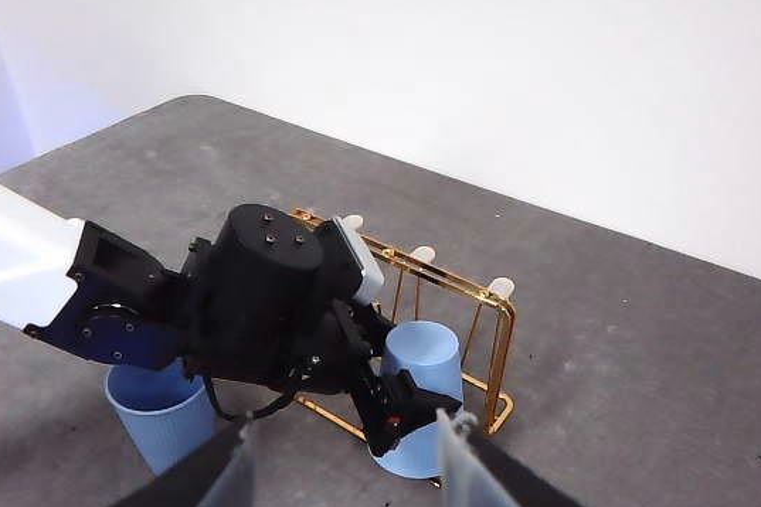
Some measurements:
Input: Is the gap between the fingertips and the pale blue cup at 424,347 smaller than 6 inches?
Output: no
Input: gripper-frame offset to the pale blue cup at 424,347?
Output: right by 1.9 inches, down by 4.9 inches, forward by 12.1 inches
